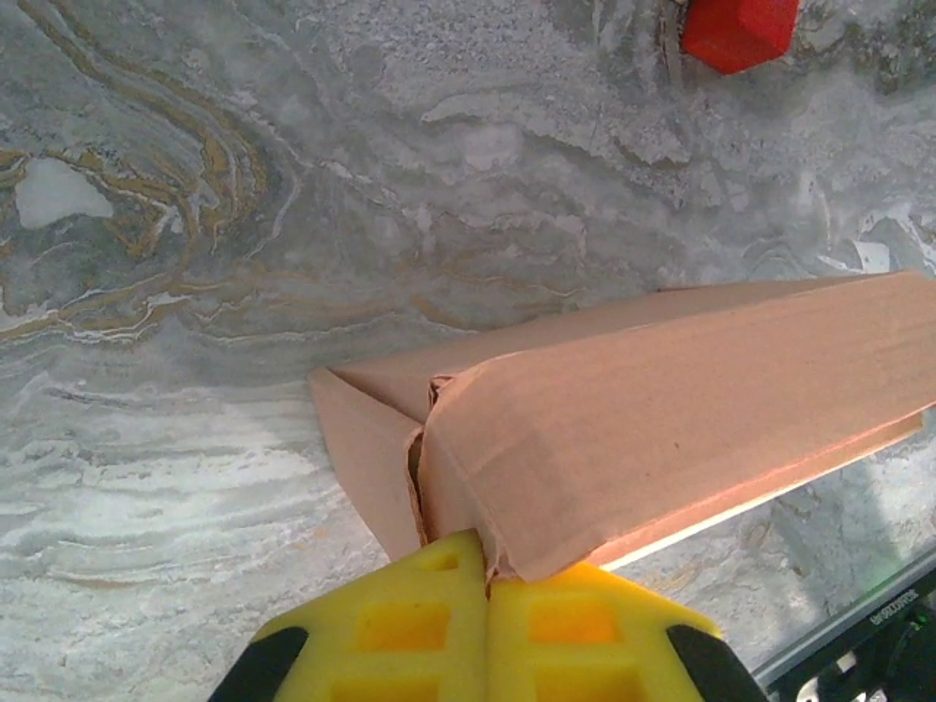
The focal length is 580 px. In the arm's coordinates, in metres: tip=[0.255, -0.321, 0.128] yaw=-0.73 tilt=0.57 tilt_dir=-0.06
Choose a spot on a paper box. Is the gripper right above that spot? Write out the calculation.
Paper box: at (600, 432)
Spot straight below the gripper: (366, 455)
Gap right in the image ≈ 0.011 m
Gap up in the image ≈ 0.025 m
Image right, in the arm's axes = (cos(yaw), sin(yaw)) = (cos(-0.73), sin(-0.73)) = (0.745, -0.667)
Image up, in the arm's axes = (-sin(yaw), cos(yaw)) = (0.667, 0.745)
Move = gap right * image right + gap up * image up = 0.011 * (0.745, -0.667) + 0.025 * (0.667, 0.745) = (0.025, 0.011) m
New position = tip + move = (0.255, -0.321) + (0.025, 0.011) = (0.280, -0.310) m
Distance to move = sqrt(0.025^2 + 0.011^2) = 0.027 m
Lined up (within 0.02 m)? 0.027 >= 0.02, so no
